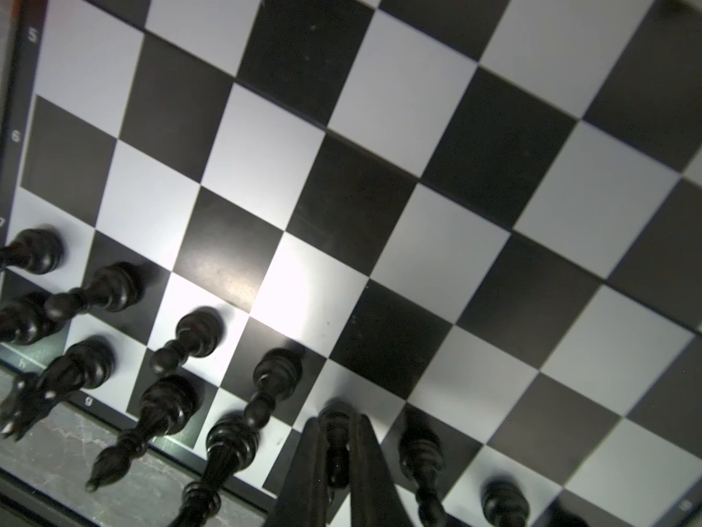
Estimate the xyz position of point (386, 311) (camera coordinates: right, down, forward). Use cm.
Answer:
(1.1, 1.5, 10.0)

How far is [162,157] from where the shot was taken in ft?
0.31

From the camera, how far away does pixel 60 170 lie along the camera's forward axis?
97 mm

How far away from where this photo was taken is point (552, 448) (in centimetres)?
10.7

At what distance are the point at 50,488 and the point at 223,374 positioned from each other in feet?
0.47

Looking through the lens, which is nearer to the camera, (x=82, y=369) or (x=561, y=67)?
(x=561, y=67)

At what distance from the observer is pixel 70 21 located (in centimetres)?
8.7

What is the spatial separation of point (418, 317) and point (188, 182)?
0.286 feet

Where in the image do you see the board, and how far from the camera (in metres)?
(379, 183), 0.091 metres

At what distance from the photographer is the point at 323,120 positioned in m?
0.09

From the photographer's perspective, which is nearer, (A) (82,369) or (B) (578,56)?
(B) (578,56)

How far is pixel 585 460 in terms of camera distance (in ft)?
0.35

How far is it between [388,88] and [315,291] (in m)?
0.06

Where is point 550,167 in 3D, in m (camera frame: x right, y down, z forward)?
(0.057, -0.026, 0.087)

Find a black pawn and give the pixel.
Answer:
(336, 438)

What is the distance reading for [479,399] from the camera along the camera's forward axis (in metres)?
0.10

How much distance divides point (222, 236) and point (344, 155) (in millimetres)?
48

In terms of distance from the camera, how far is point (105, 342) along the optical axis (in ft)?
0.36
